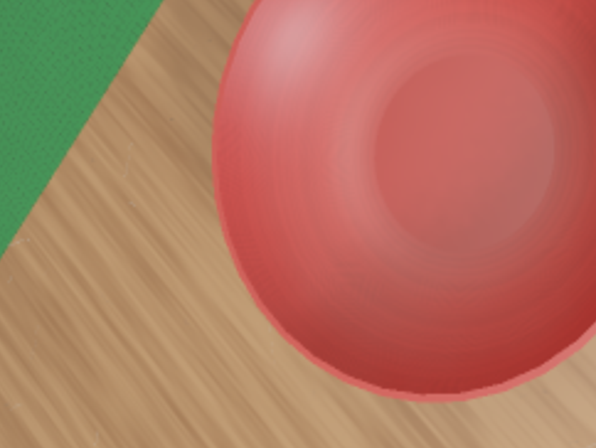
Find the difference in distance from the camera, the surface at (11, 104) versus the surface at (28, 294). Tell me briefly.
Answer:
Roughly 101.9cm.
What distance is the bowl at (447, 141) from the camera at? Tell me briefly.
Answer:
Around 36.1cm.
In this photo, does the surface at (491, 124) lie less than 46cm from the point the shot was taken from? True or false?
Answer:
true
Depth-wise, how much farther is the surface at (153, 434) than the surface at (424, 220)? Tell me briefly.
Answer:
Estimated 8.8cm.
